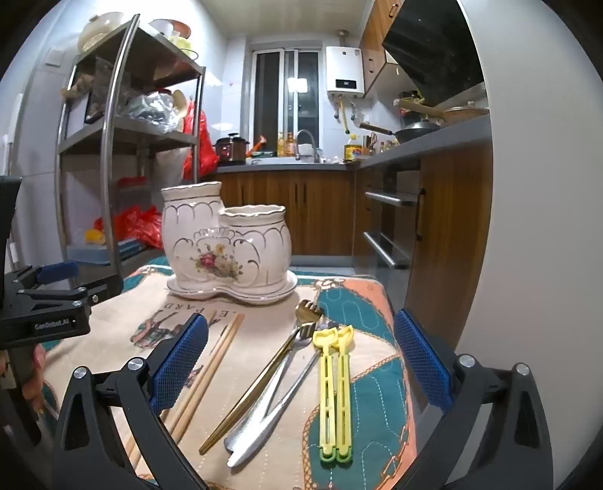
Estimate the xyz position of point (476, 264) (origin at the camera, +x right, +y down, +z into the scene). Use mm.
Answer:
(321, 28, 339)

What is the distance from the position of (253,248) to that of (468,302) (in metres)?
0.402

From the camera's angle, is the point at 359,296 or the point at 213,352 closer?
the point at 213,352

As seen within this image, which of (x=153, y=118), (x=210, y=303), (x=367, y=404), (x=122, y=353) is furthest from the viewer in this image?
(x=153, y=118)

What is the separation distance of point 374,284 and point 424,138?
40.7cm

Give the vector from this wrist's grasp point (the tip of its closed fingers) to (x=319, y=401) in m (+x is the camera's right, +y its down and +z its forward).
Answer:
(0.011, 0.075, 0.014)

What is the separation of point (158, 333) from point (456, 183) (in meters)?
0.571

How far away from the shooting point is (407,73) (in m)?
1.087

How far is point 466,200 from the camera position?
0.367 m

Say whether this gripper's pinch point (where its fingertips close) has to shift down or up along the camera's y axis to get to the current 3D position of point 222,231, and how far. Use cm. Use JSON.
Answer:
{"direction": "up", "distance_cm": 5.7}

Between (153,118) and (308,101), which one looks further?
(308,101)

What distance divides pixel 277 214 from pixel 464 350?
0.289m

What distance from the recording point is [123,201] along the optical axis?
0.780 meters

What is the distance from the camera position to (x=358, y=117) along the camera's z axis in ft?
6.333

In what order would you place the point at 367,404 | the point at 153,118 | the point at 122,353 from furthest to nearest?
the point at 153,118
the point at 122,353
the point at 367,404

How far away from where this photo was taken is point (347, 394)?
0.141 m

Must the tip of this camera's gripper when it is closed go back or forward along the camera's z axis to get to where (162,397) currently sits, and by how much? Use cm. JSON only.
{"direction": "back", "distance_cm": 7.1}

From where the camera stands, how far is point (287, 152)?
2.128m

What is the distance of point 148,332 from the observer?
20.7 centimetres

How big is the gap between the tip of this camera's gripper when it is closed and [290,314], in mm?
142

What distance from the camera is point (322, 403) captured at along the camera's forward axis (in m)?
0.136

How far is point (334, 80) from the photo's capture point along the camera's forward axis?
5.615 ft

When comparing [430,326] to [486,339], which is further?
[430,326]

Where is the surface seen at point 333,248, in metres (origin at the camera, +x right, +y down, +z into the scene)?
(0.239, -0.006, 1.767)

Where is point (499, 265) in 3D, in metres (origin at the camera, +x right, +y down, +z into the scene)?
(0.206, 0.017, 0.176)

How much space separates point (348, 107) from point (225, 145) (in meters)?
1.208

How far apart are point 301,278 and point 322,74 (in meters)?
2.490
